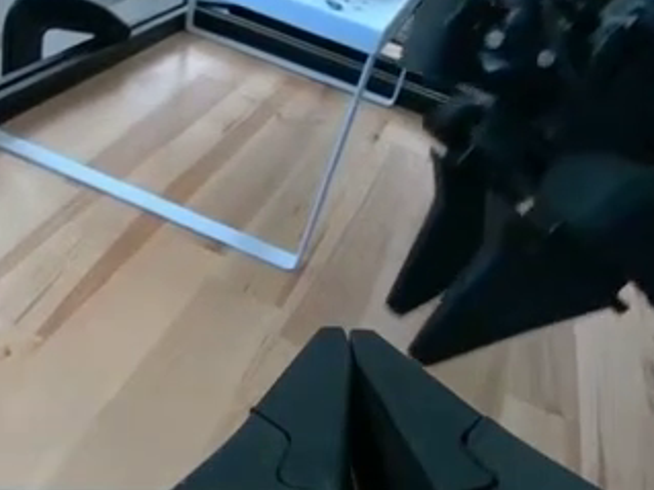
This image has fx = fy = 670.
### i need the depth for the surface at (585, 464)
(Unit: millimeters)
347 millimeters

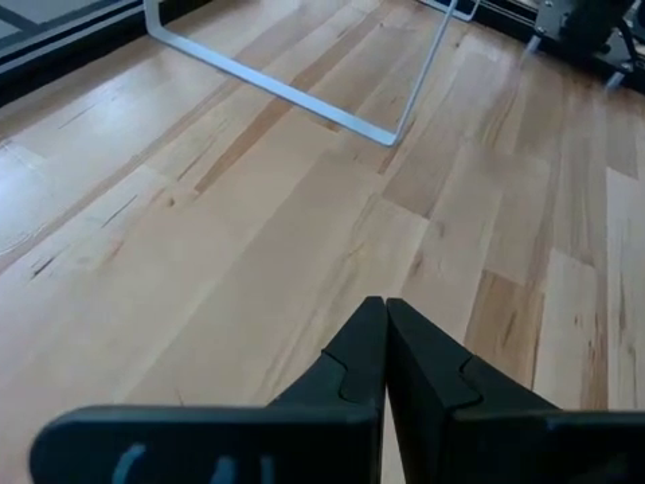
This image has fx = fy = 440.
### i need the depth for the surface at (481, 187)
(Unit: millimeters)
331 millimeters

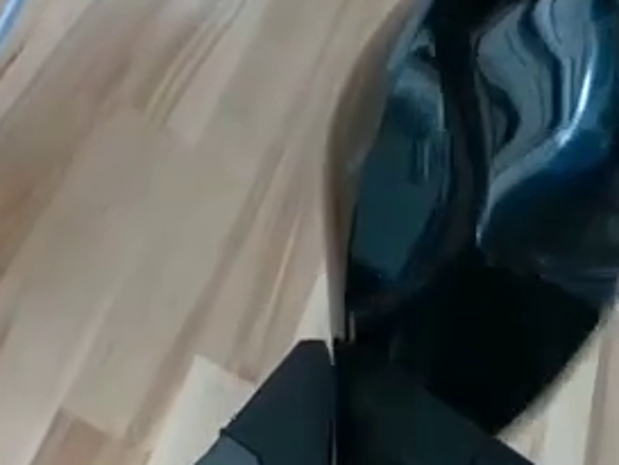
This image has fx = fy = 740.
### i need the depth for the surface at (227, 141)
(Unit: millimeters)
369 millimeters

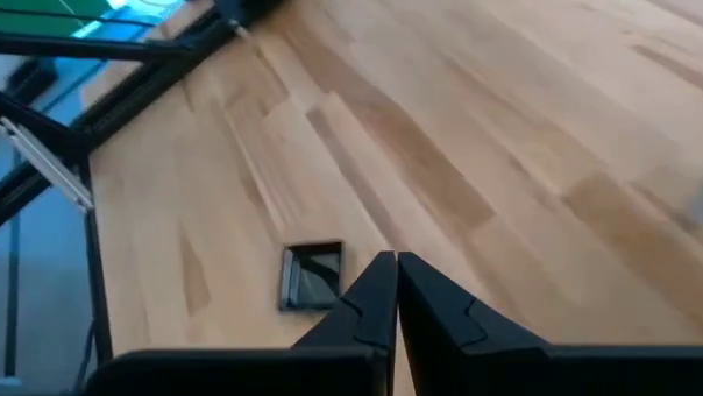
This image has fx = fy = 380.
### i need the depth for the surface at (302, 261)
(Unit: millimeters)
352 millimeters

